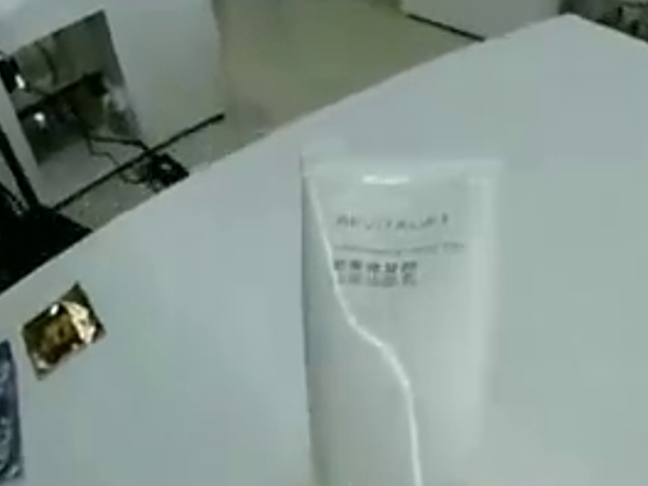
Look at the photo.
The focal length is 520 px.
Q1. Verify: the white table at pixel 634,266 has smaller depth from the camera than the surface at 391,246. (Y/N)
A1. N.

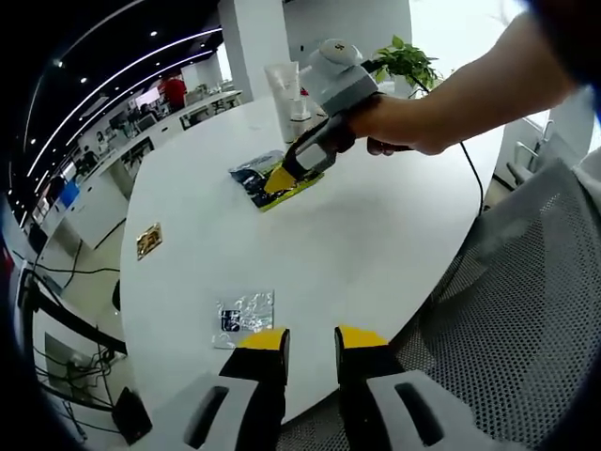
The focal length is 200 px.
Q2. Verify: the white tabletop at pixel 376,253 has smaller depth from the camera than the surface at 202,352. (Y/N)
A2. N.

